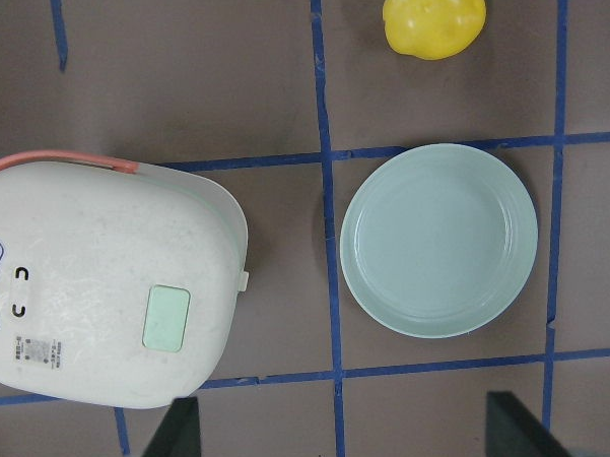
* **camera proximity pixel <571, 452> vs pixel <534, 21>:** pixel <534, 21>
* **pixel <0, 89> camera depth:** 460 millimeters
* **point-to-point distance pixel <242, 430>–pixel <283, 324>:** 137 millimeters
